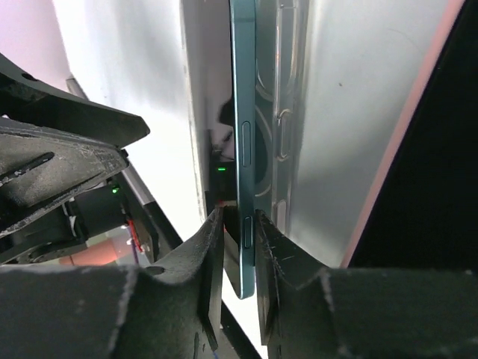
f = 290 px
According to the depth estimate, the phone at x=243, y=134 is 11.7cm from the camera.
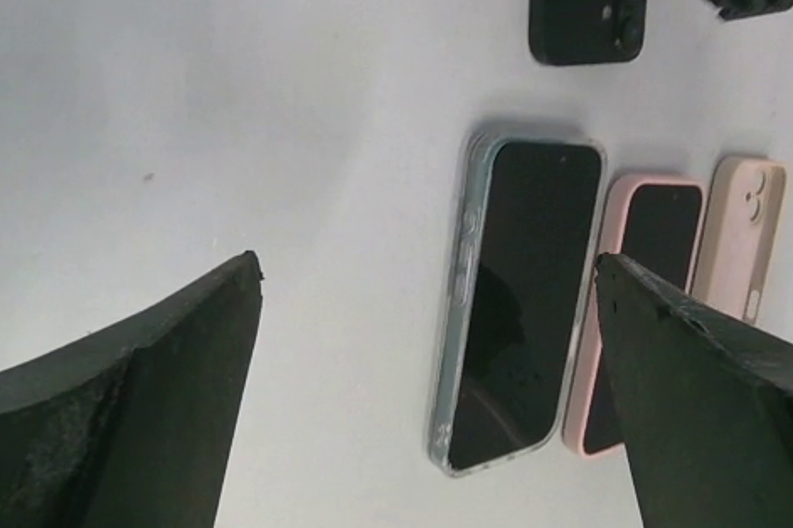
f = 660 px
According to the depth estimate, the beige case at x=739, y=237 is 42.1cm from the camera.
